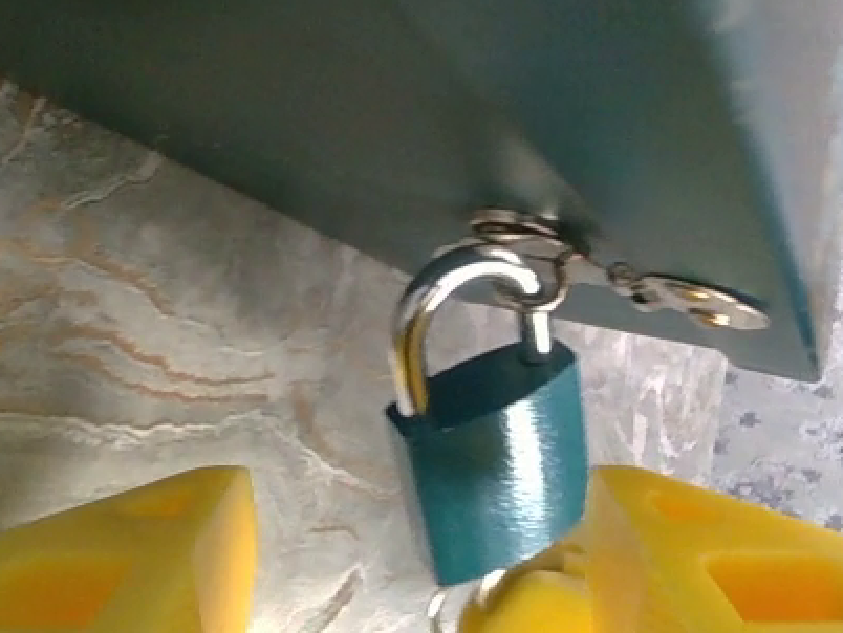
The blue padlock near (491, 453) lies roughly 0.01 m from the fingertips.
